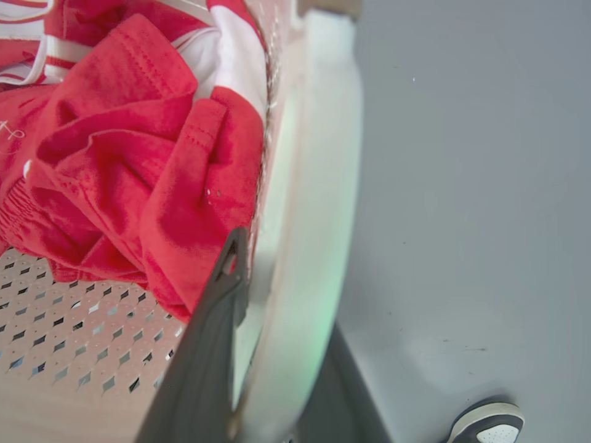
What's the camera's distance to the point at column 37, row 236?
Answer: about 0.149 m
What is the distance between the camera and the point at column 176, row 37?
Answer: about 0.150 m
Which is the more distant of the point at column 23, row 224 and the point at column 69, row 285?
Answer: the point at column 69, row 285
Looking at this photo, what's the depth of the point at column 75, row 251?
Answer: about 0.159 m
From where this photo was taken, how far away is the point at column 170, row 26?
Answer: about 0.149 m
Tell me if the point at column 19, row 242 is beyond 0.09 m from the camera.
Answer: yes
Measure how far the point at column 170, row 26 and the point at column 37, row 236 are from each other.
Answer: about 0.136 m
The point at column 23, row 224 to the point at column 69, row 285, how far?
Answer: about 0.057 m
